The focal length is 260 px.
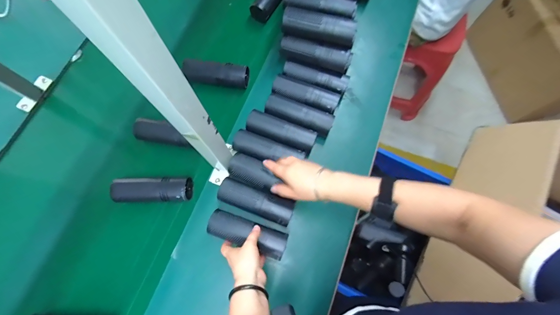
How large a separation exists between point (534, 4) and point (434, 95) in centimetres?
60.9

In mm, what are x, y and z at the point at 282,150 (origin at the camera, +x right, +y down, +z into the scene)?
(5, -15, 578)

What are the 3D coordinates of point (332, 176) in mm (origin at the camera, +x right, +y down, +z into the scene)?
(91, 34, 457)

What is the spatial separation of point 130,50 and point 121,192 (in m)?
0.436

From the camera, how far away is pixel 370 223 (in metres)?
0.432

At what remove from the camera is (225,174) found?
0.605m

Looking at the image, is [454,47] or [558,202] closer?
[558,202]

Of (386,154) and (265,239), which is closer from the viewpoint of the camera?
(265,239)

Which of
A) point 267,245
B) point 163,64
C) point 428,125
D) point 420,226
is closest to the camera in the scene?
point 163,64

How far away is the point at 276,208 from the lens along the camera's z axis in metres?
0.540

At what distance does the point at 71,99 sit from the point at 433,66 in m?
1.312

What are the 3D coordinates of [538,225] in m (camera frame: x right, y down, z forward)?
(0.291, 0.077, 0.294)

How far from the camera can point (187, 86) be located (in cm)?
32.0

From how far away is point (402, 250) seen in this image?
918 millimetres

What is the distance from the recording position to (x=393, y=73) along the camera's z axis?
27.18 inches

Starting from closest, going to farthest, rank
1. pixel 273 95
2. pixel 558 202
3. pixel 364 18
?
pixel 273 95 < pixel 364 18 < pixel 558 202

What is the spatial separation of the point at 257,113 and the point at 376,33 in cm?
41.1

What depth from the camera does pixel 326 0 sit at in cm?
58.9

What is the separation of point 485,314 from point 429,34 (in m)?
1.065

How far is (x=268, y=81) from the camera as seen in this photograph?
672mm

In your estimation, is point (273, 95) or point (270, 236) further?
point (273, 95)

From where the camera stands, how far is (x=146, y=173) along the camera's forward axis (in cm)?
95.9

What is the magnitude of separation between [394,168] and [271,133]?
649 millimetres
